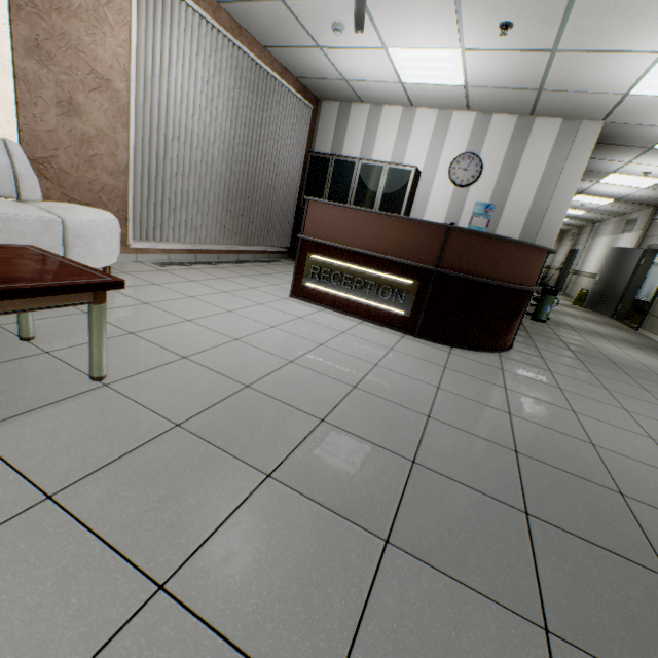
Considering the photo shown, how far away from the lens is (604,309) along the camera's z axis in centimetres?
1003

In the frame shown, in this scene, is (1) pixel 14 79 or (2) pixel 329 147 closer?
(1) pixel 14 79

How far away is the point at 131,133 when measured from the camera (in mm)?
3738

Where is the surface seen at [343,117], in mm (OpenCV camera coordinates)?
(304, -4312, 6715)

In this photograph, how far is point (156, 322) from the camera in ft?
8.37

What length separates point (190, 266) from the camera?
466cm

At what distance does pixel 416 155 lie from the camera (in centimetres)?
630

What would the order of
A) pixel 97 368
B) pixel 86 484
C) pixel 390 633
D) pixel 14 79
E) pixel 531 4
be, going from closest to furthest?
1. pixel 390 633
2. pixel 86 484
3. pixel 97 368
4. pixel 14 79
5. pixel 531 4

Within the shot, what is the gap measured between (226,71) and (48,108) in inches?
95.1

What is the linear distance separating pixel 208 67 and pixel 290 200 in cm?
279

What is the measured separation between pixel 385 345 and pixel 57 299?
2445mm

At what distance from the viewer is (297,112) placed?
6.16 meters

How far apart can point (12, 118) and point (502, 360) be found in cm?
511

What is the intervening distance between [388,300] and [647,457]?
235 centimetres

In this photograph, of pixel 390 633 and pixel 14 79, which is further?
pixel 14 79

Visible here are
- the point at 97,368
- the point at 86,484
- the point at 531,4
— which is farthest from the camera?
the point at 531,4

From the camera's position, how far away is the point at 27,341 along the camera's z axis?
1.90 m

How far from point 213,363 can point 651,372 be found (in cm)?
550

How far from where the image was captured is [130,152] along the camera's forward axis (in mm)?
3795

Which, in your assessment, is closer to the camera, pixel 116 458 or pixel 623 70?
pixel 116 458

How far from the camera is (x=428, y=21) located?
12.0 feet

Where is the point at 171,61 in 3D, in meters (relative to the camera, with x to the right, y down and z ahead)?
(-1.84, -3.11, 3.83)

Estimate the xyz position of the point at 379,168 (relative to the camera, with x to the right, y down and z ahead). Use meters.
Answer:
(0.94, -2.98, 6.09)
